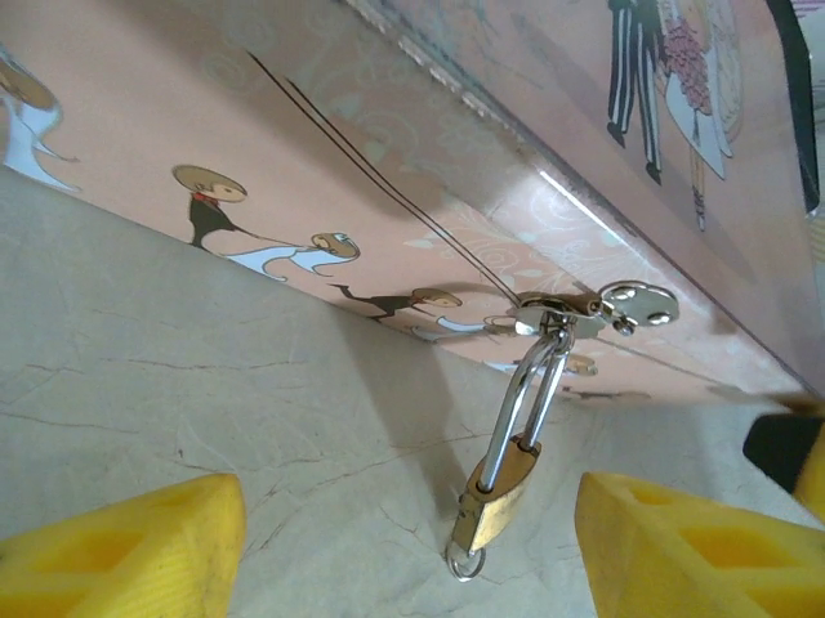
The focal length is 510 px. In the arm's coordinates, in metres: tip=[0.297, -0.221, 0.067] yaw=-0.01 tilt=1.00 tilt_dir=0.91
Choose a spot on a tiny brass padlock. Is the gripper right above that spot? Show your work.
Tiny brass padlock: at (498, 492)
Spot straight below the gripper: (277, 490)
Error right in the picture ≈ 0.053 m
Error up in the picture ≈ -0.002 m
Picture right, in the arm's axes = (cos(yaw), sin(yaw)) = (cos(-0.01), sin(-0.01)) = (1.000, -0.010)
Picture up, in the arm's axes = (-sin(yaw), cos(yaw)) = (0.010, 1.000)
Move = error right * picture right + error up * picture up = 0.053 * (1.000, -0.010) + (-0.002) * (0.010, 1.000) = (0.053, -0.003) m
Target = tip + move = (0.297, -0.221) + (0.053, -0.003) = (0.350, -0.224) m
Length of the move = sqrt(0.053^2 + (-0.003)^2) = 0.053 m
Lined up (within 0.02 m)? 0.053 >= 0.02, so no
